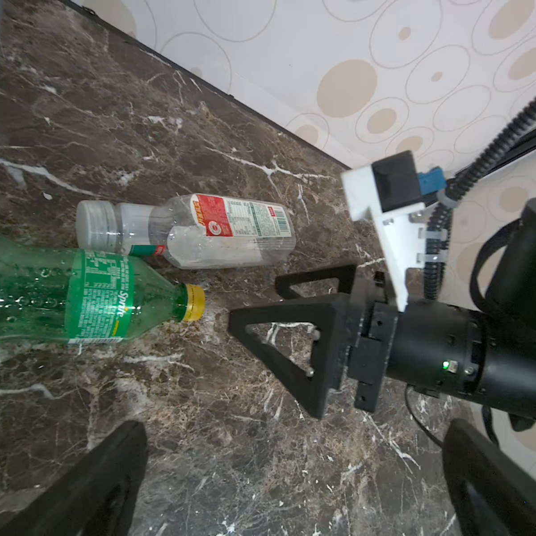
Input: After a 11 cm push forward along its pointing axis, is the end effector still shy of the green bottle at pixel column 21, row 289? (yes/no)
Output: no
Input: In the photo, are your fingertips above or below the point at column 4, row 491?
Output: In the photo, the fingertips are above the point at column 4, row 491.
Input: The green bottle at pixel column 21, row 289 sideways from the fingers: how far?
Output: Probably 15.6 cm to the left.
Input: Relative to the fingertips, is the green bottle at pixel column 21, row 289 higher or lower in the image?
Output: The green bottle at pixel column 21, row 289 is higher in the image.
